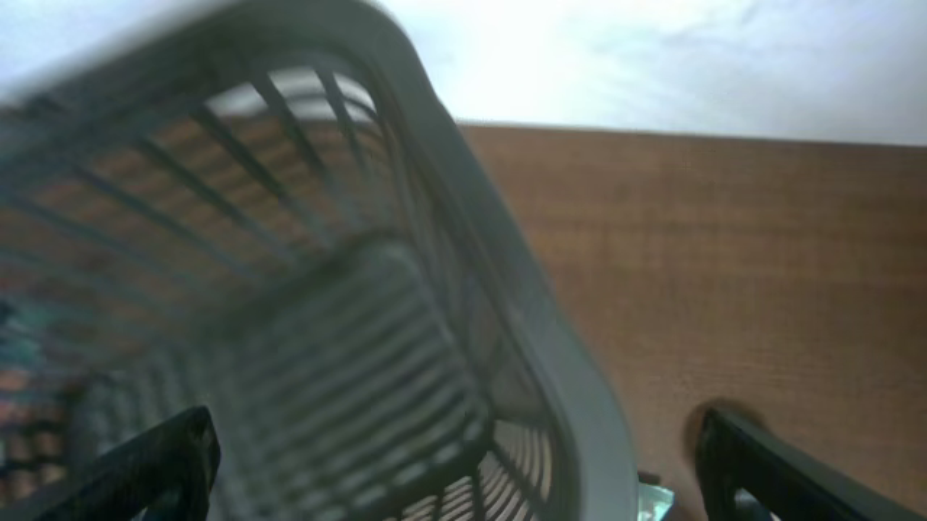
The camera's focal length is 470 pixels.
[request] The basket at (271, 267) - right of the hand or not? (yes/no)
[reply] No
[request] Tool tip moves 20 cm along its heading. Still short of the basket at (271, 267) afterwards? (yes/no)
[reply] Yes
